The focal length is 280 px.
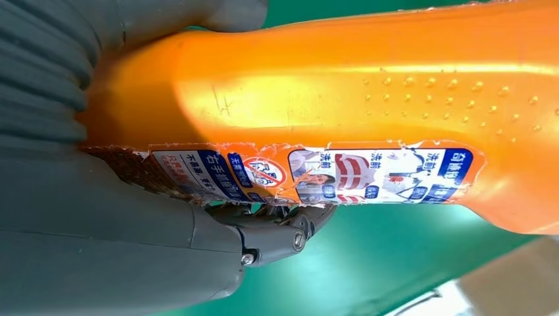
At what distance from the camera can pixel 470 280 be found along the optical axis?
56.5 centimetres

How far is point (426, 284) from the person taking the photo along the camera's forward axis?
539 millimetres

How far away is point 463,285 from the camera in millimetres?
569

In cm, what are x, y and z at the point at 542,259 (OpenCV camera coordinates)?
(49.3, 18.4, 52.5)

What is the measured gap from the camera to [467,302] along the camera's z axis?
1.853ft

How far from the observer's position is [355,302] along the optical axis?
51.6 cm

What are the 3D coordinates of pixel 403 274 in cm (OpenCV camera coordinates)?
(21.5, 19.7, 48.7)

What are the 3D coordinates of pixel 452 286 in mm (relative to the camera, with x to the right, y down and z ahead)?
(355, 257, 573)

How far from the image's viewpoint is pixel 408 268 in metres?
0.477

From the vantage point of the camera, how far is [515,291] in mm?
522

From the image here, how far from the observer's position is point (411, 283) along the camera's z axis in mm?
519

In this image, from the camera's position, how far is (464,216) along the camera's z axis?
0.411 meters
